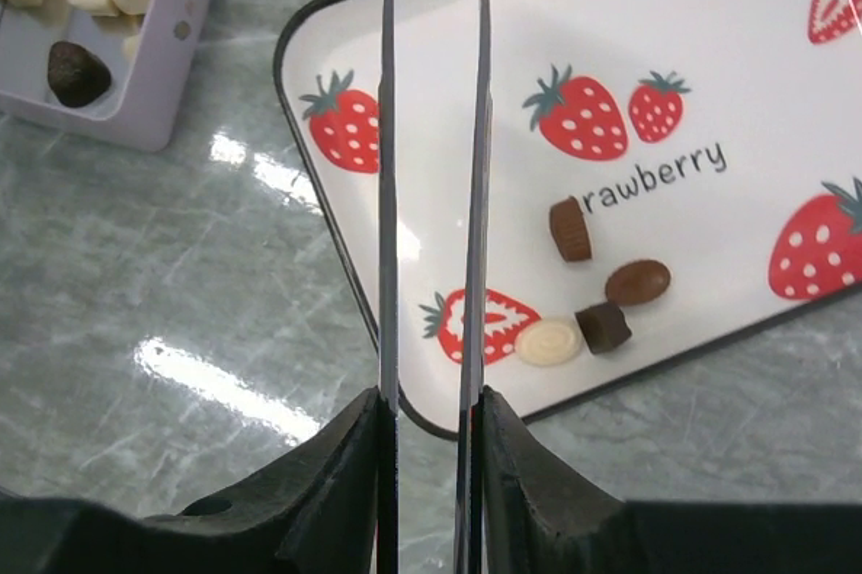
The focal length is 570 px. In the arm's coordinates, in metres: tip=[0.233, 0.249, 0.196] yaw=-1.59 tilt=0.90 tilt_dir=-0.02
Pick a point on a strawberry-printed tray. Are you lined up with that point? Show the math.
Strawberry-printed tray: pixel (717, 125)
Where the gripper would land if lowered straight down: (449, 373)
Gap right in the image ≈ 0.158 m
Gap up in the image ≈ 0.146 m
Image right, in the arm's axes = (cos(yaw), sin(yaw)) = (cos(-1.59), sin(-1.59)) = (-0.019, -1.000)
Image up, in the arm's axes = (-sin(yaw), cos(yaw)) = (1.000, -0.019)
Move = gap right · image right + gap up · image up = 0.158 · (-0.019, -1.000) + 0.146 · (1.000, -0.019) = (0.143, -0.161) m
Goal = tip + move = (0.233, 0.249) + (0.143, -0.161) = (0.376, 0.088) m
Distance to move = √(0.143² + (-0.161)²) = 0.215 m
Lined up (within 0.02 m)? 0.215 ≥ 0.02, so no
